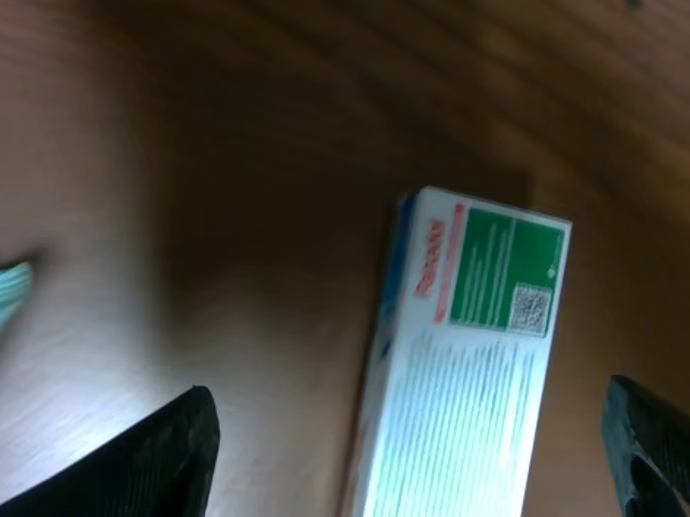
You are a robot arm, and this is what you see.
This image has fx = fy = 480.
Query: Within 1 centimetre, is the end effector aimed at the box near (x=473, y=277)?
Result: No.
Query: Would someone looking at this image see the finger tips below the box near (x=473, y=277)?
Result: Yes.
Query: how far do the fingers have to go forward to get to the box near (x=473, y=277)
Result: 0.047 metres.
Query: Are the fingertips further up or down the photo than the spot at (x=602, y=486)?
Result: Up.
